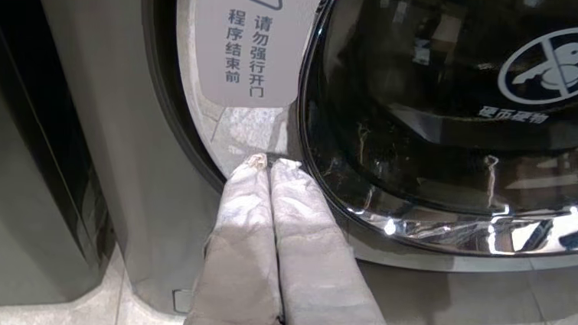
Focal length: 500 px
pixel (230, 1) observed depth: 22.1 centimeters
distance from camera to pixel (520, 307): 69.7 centimeters
pixel (351, 81) camera distance: 29.3 centimeters
pixel (230, 1) distance from pixel (68, 203): 36.8 centimeters
closest between pixel (524, 311) and pixel (68, 203): Pixel (68, 203)
